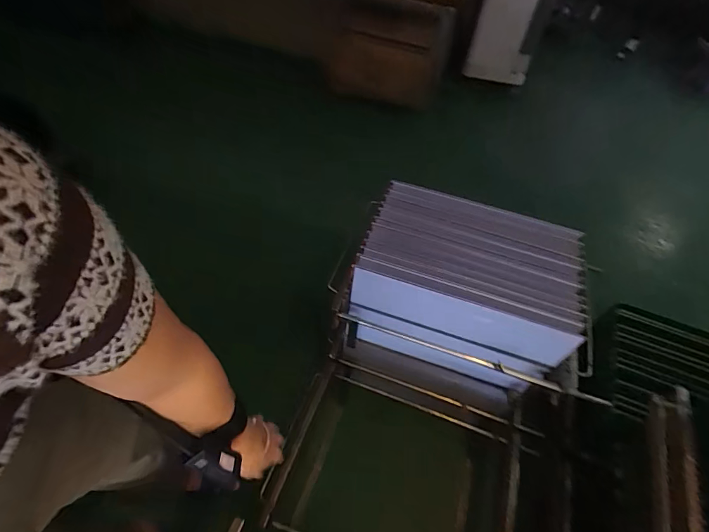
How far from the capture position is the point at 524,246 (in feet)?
2.98

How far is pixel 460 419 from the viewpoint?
1055 mm

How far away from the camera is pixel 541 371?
0.89 meters

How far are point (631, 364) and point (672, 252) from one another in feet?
4.12

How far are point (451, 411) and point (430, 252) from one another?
463 millimetres

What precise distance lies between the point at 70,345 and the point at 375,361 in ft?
2.91

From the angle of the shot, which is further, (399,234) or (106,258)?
(399,234)

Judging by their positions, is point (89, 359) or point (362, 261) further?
point (362, 261)

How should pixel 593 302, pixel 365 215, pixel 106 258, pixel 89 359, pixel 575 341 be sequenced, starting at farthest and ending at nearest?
1. pixel 593 302
2. pixel 365 215
3. pixel 575 341
4. pixel 89 359
5. pixel 106 258

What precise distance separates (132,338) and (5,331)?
0.10 metres

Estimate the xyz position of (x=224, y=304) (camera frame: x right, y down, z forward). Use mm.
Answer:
(-401, 118, 1232)

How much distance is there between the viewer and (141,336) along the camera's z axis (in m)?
0.29

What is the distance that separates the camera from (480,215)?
37.35 inches

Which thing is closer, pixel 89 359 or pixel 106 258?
pixel 106 258

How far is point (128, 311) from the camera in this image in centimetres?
26.7

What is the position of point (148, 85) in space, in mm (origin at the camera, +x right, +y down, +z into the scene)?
(-861, -752, 1670)

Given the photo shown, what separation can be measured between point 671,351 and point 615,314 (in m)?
0.14

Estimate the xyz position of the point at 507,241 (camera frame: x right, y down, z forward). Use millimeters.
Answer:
(349, -55, 914)

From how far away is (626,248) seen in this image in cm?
191.1

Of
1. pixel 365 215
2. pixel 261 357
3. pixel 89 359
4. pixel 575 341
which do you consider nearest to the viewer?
pixel 89 359

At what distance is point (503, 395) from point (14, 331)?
1017 mm

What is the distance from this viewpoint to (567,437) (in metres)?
0.99

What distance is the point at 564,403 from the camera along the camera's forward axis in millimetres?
995
